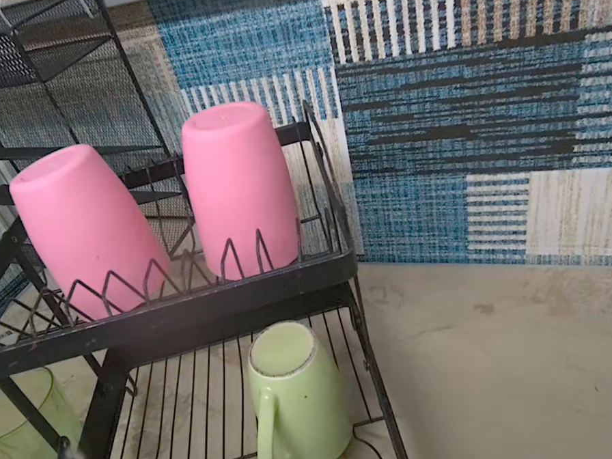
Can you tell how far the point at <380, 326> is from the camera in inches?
21.6 inches
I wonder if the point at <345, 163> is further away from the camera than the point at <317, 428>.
yes
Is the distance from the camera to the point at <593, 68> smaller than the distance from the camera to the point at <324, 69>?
yes
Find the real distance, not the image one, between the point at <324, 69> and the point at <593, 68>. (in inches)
10.9 inches
